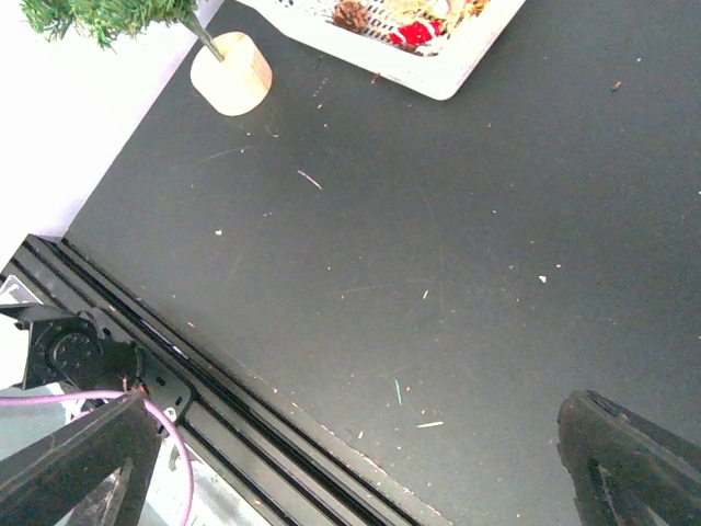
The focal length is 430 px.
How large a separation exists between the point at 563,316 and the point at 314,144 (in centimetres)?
33.2

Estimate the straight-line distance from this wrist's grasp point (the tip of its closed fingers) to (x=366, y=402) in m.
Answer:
0.33

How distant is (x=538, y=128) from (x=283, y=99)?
0.32m

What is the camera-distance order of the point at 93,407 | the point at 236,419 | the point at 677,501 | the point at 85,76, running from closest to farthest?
the point at 677,501 → the point at 236,419 → the point at 93,407 → the point at 85,76

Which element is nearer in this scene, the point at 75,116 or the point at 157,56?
the point at 75,116

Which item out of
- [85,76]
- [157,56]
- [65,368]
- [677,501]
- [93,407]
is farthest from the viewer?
[157,56]

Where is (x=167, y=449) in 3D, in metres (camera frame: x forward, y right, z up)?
(0.453, -0.191, -0.198)

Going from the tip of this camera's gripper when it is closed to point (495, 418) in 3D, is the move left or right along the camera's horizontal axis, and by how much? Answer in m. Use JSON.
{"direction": "right", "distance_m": 0.126}

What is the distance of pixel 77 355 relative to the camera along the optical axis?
404mm

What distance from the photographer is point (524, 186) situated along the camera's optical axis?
420 millimetres

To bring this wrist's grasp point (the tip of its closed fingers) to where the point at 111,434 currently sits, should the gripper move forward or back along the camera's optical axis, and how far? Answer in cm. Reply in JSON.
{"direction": "back", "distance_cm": 1.8}

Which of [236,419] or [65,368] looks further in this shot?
[236,419]

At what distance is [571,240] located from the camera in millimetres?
390

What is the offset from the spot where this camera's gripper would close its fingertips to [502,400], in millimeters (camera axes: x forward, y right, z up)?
(274, 132, -84)

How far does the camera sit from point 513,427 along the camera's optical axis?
36.0 centimetres

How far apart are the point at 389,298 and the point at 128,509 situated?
358mm

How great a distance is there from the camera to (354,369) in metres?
0.42

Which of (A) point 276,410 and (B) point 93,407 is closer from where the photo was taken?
(A) point 276,410

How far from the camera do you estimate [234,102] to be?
0.56 meters

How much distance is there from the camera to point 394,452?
1.263 ft

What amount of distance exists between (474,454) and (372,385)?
107 millimetres

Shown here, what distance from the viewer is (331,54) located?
1.817 ft

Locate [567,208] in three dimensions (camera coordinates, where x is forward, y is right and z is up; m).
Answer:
(0.400, 0.208, 0.052)

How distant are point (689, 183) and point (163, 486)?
1.914 ft

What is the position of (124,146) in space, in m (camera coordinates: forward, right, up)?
(0.643, -0.335, 0.179)

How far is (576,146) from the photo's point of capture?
41.5cm

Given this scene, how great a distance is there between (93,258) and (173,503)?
34.3 centimetres
